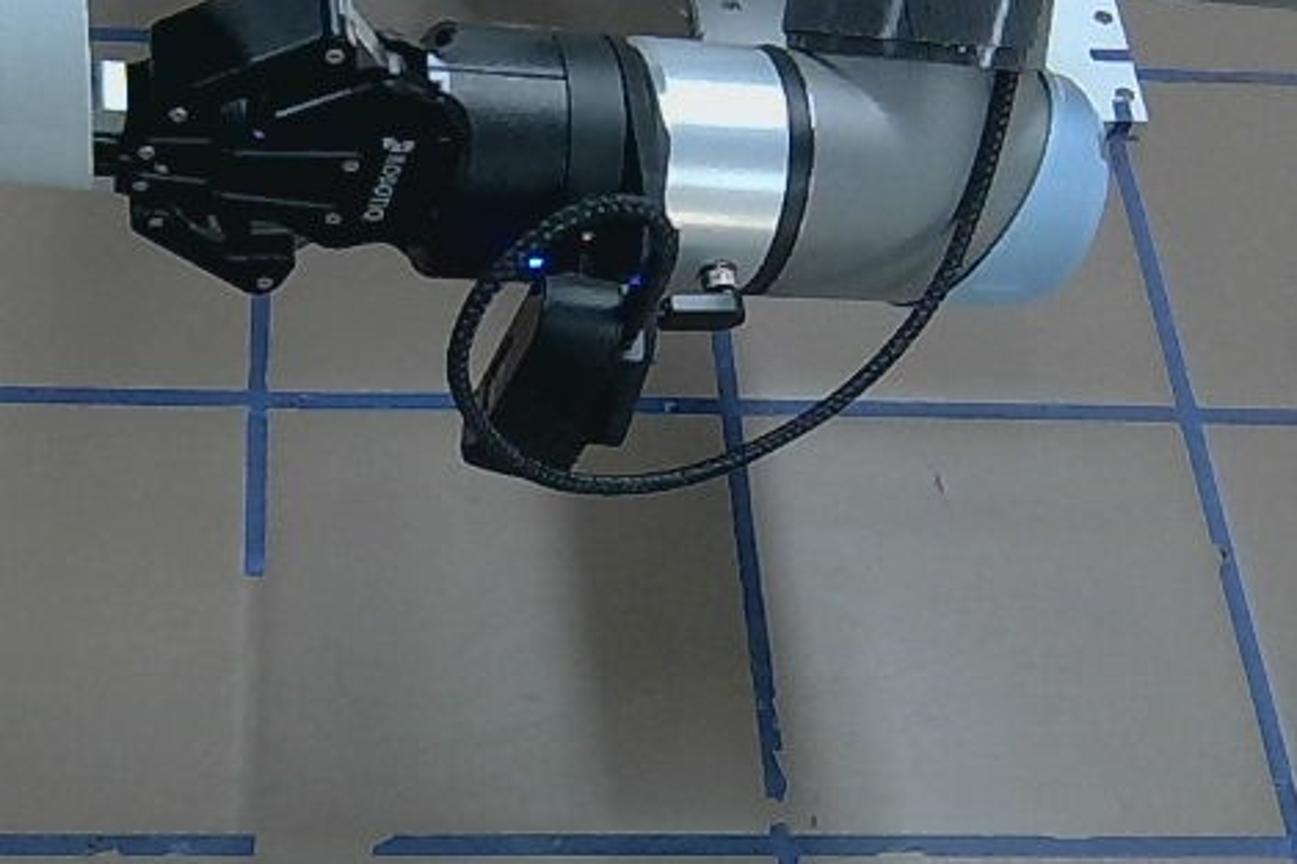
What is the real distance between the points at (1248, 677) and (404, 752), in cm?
40.4
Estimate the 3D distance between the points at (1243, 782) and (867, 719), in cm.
17.4
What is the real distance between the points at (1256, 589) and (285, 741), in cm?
48.1
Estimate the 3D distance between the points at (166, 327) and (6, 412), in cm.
9.6
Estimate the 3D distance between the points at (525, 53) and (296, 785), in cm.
41.4
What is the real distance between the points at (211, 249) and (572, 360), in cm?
13.3
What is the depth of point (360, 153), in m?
0.543
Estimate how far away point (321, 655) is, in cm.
90.0
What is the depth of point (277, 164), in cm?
54.4
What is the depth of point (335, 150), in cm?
54.1
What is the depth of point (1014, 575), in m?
0.941
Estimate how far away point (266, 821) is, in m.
0.860
